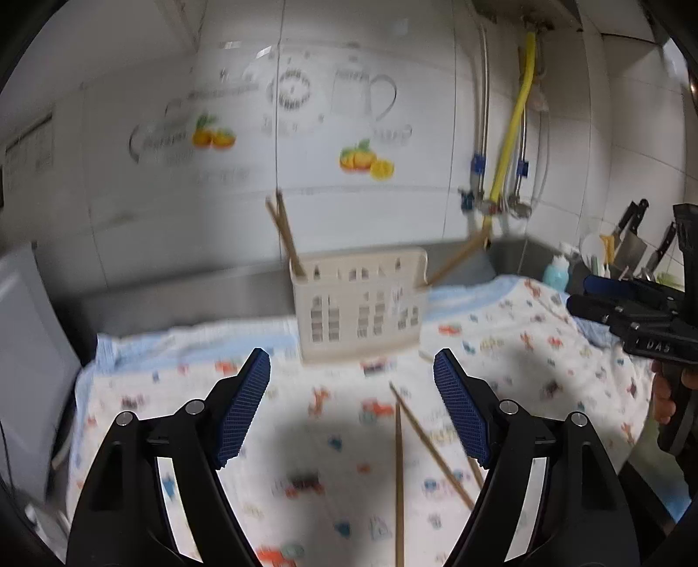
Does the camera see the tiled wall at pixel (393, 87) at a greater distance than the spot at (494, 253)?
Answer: no
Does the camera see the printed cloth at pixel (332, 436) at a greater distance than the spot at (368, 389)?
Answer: no
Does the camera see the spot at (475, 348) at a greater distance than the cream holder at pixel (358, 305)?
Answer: yes
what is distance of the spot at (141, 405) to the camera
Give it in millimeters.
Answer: ~262 mm
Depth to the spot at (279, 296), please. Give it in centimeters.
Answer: ~42.9 cm
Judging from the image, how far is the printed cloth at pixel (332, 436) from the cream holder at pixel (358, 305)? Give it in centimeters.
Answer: ~16.6 cm
